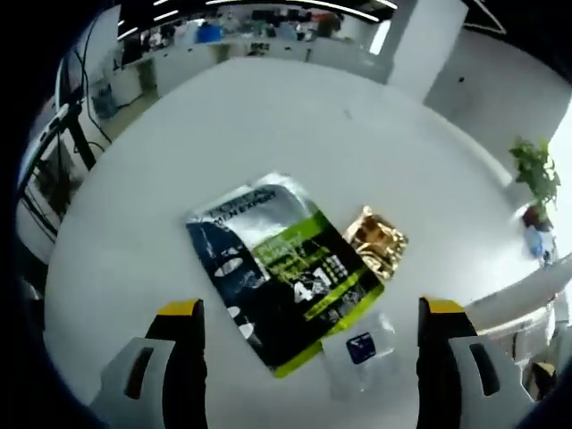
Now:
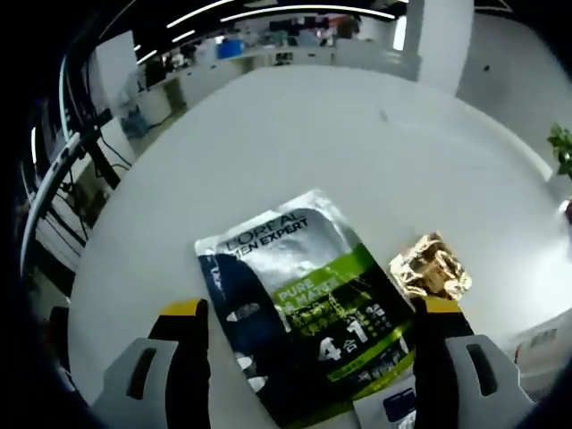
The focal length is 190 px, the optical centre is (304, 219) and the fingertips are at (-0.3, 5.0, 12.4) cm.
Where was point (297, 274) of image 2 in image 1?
[271, 233]
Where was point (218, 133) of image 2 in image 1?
[198, 118]
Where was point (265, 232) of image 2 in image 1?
[242, 202]
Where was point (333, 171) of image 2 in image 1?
[297, 156]
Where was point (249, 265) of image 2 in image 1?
[231, 228]
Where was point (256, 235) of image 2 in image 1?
[235, 205]
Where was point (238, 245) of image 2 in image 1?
[220, 213]
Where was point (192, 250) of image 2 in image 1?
[179, 220]
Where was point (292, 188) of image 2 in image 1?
[263, 168]
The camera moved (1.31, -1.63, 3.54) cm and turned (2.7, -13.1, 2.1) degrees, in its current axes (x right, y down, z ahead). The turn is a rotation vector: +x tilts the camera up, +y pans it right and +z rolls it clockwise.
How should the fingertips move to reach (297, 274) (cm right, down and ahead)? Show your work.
Same point in image 1: (271, 233)
Lens distortion: small
Without the rotation = (271, 233) rotated by (-2.7, 13.1, -2.1) degrees = (315, 242)
Parallax in y = 242 − 274 = -32 px
Pixels from centre = 242 − 219 = 23 px
Depth = (focal length × move down − pixels from centre × move ahead) ÷ parallax = (190 × (-1.63) − 23 × 3.54) ÷ (-32) = (-309.7 − 81.42) ÷ (-32) = -391.12 ÷ (-32) = 12.2 cm
Right of the camera = (x − centre x) × depth ÷ focal length = (297 − 304) × 12.2 ÷ 190 = -0.4 cm
Down from the camera = (y − centre y) × depth ÷ focal length = (274 − 219) × 12.2 ÷ 190 = 3.5 cm
From the fingertips = (right, down, depth) − fingertips = (-0.4, 3.5, 12.2) − (-0.3, 5.0, 12.4) = (-0.1, -1.5, -0.2) cm
Would the fingertips close on that exact spot? maybe
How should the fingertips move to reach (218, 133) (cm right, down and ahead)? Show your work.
Same point in image 1: (198, 118)
Lens distortion: too large to triangulate
Depth by eye ≈ 25.1 cm
Right of the camera ≈ -13.3 cm
Down from the camera ≈ -13.3 cm
From the fingertips = (right, down, depth) − fingertips = (-13.3, -13.3, 25.1) − (-0.3, 5.0, 12.4) = (-13.0, -18.3, 12.7) cm
Would the fingertips close on that exact spot? no
